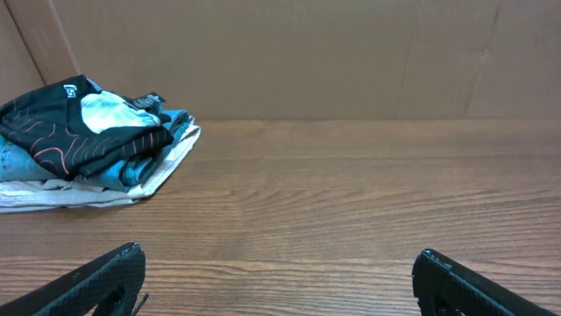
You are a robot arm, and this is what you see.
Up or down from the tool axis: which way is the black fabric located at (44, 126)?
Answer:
down
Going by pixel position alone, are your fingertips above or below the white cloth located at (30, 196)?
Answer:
below
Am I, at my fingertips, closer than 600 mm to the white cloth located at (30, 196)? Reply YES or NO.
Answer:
YES
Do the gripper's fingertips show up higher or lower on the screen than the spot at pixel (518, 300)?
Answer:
higher
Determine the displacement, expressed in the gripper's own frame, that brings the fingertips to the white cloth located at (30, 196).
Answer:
left: 325 mm; down: 132 mm; forward: 235 mm
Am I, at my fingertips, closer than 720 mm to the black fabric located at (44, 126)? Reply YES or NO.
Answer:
YES
